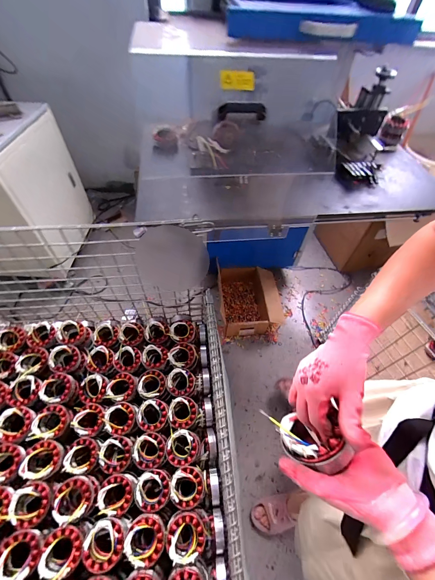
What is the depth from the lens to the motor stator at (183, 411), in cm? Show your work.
Opposite edges: (184, 397), (184, 429)
Real size across the line of sight ≈ 9.6 cm
Apparent size = 429 - 397 = 32 px
Focal length ≈ 260 px
Depth = focal length · real size / apparent size = 260 · 9.6 / 32 = 78.0 cm
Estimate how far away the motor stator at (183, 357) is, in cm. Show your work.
Opposite edges: (168, 356), (198, 356)
Real size across the line of sight ≈ 10.2 cm
Apparent size = 198 - 168 = 30 px
Depth = focal length · real size / apparent size = 260 · 10.2 / 30 = 88.4 cm
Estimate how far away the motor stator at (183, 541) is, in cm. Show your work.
Opposite edges: (186, 511), (186, 564)
Real size across the line of sight ≈ 12.2 cm
Apparent size = 564 - 511 = 53 px
Depth = focal length · real size / apparent size = 260 · 12.2 / 53 = 59.8 cm
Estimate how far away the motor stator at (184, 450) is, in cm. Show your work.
Opposite edges: (182, 429), (182, 467)
Real size across the line of sight ≈ 10.5 cm
Apparent size = 467 - 429 = 38 px
Depth = focal length · real size / apparent size = 260 · 10.5 / 38 = 71.8 cm
